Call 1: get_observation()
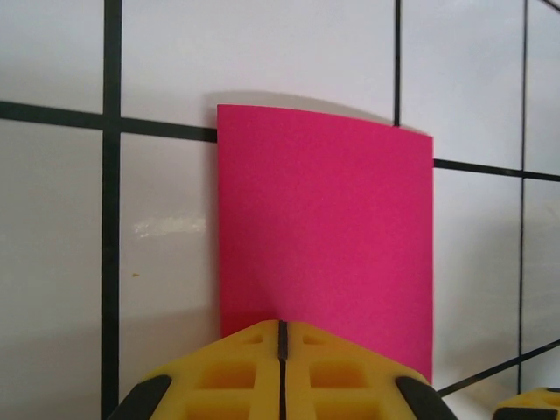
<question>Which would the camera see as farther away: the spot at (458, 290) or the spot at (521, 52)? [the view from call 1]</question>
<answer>The spot at (521, 52).</answer>
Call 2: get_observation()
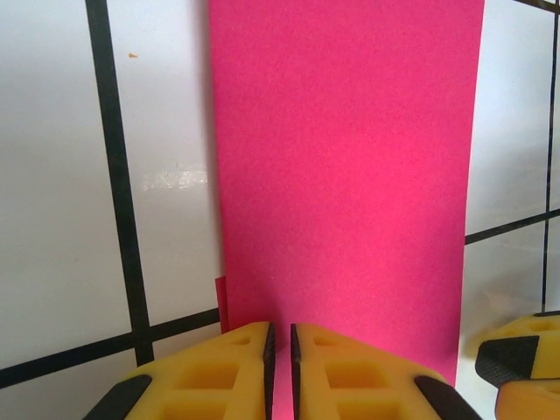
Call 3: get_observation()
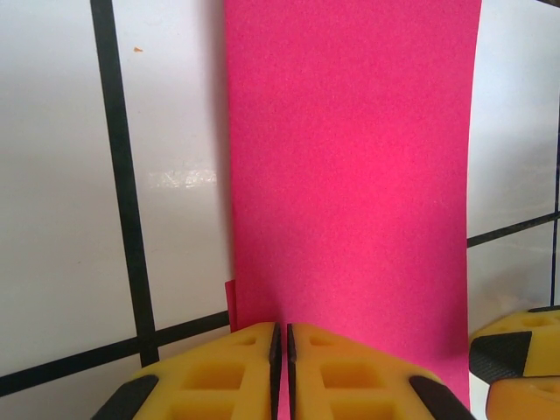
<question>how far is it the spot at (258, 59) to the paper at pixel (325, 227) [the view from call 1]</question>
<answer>Estimated: 5.6 cm.</answer>
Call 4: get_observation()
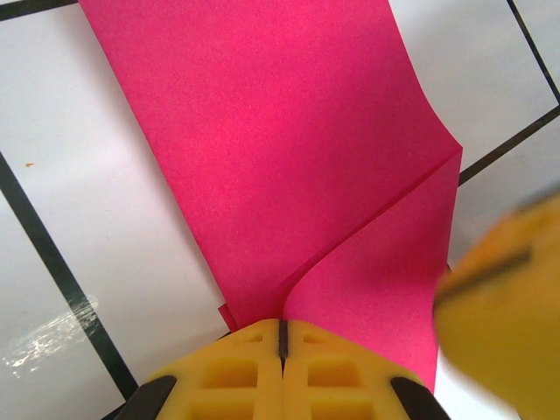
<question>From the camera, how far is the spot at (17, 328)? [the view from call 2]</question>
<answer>About 6.8 cm from the camera.</answer>
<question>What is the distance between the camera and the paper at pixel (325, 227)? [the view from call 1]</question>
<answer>About 11.3 cm.</answer>
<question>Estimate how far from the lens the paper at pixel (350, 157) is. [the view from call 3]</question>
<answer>It's about 10.2 cm away.</answer>
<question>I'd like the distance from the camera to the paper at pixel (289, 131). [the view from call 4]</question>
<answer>The depth is 10.5 cm.</answer>
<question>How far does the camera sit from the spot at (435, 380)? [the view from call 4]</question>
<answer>It's about 11.1 cm away.</answer>
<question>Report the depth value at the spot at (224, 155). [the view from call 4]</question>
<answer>It's about 9.7 cm away.</answer>
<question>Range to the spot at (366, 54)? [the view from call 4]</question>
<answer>Close to 11.7 cm.</answer>
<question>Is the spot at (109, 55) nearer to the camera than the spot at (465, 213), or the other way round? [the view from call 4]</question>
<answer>It's the spot at (109, 55).</answer>
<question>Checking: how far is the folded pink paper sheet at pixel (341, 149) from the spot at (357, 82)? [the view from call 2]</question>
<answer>They're about 2.1 cm apart.</answer>
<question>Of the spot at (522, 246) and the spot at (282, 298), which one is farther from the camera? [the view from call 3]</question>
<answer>The spot at (522, 246) is further.</answer>
